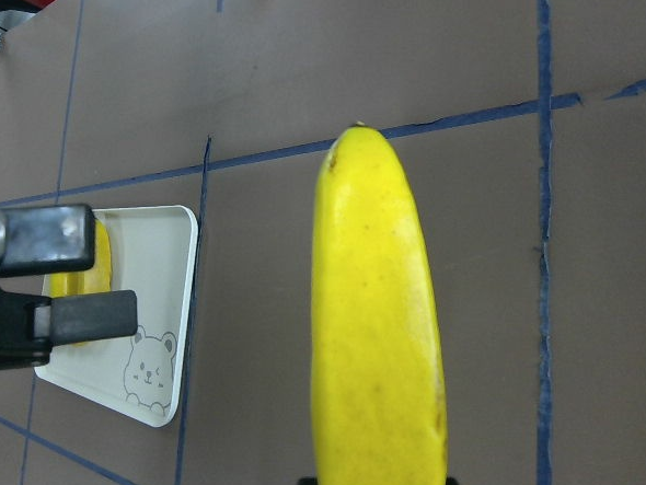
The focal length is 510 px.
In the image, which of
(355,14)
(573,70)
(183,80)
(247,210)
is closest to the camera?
(573,70)

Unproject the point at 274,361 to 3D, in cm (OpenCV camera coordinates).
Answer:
(-4.9, 12.1, 51.7)

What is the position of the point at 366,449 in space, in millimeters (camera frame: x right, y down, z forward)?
(10, 46, 112)

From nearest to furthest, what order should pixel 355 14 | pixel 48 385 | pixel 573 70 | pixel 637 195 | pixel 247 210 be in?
pixel 637 195
pixel 573 70
pixel 355 14
pixel 247 210
pixel 48 385

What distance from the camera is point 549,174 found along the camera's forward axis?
1.211 feet

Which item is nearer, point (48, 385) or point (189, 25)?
point (189, 25)

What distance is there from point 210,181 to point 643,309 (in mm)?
468

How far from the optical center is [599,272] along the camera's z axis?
1.117ft

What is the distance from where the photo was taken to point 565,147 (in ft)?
1.19

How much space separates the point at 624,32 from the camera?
1.142 feet

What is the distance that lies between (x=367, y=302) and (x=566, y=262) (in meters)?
0.29

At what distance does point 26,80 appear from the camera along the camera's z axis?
1.04m

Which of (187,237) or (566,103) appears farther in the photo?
(187,237)

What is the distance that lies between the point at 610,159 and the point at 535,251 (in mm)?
80

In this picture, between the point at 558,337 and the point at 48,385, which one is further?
the point at 48,385

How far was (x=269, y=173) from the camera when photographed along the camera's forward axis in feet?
1.82

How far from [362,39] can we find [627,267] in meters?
0.32

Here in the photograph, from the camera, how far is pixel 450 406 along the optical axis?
395 millimetres

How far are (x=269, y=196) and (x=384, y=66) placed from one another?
0.594 feet

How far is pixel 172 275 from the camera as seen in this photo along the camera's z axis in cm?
63.8

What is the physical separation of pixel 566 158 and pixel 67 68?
2.917 feet

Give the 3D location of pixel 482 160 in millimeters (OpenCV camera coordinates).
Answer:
(128, -66, 403)

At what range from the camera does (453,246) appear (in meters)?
0.41
